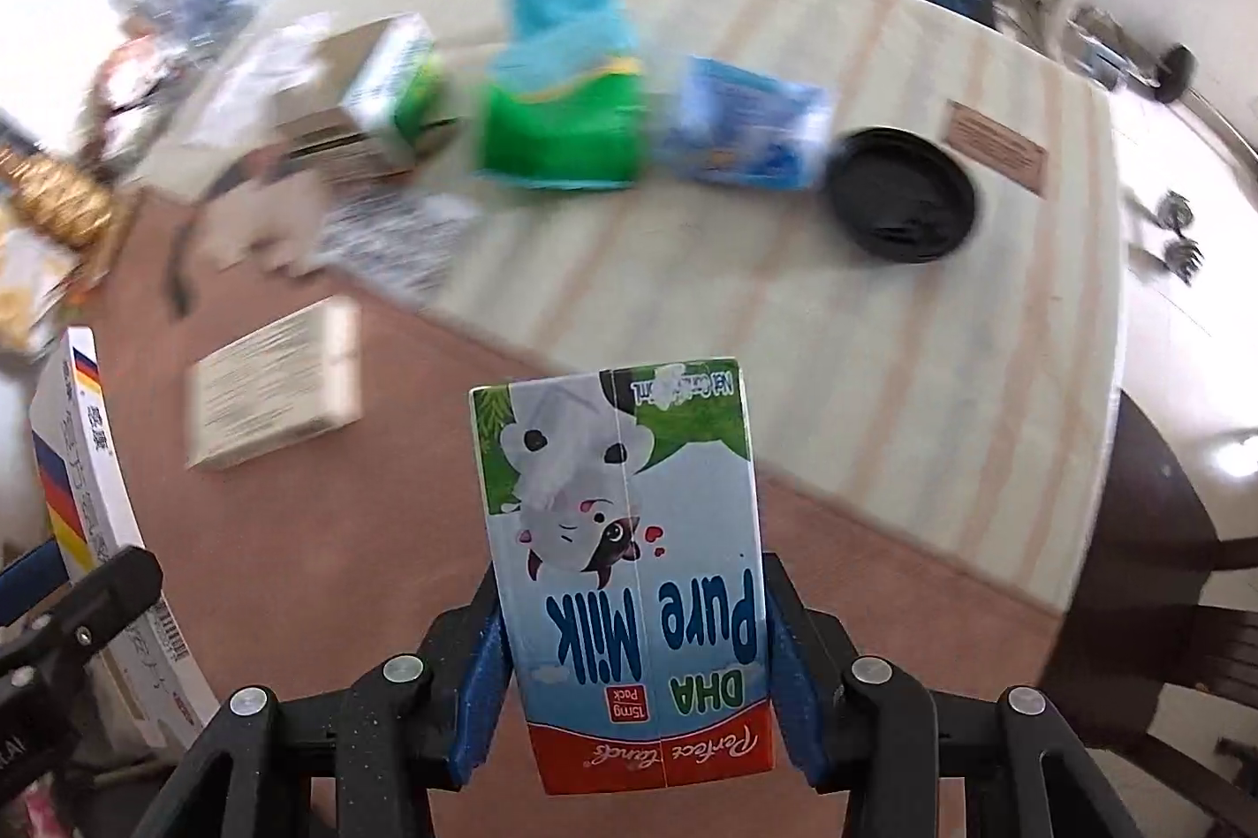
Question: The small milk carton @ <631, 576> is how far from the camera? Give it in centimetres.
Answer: Estimated at 9.2 centimetres.

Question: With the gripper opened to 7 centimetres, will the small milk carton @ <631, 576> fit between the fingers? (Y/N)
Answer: Y

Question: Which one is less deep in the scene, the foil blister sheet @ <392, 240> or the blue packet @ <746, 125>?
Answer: The blue packet is nearer.

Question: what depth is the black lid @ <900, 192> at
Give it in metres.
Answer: That's 0.242 metres.

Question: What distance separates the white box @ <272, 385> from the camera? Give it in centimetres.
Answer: Looks like 26.2 centimetres.

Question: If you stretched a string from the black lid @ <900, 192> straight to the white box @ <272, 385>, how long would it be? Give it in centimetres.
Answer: 36.0 centimetres

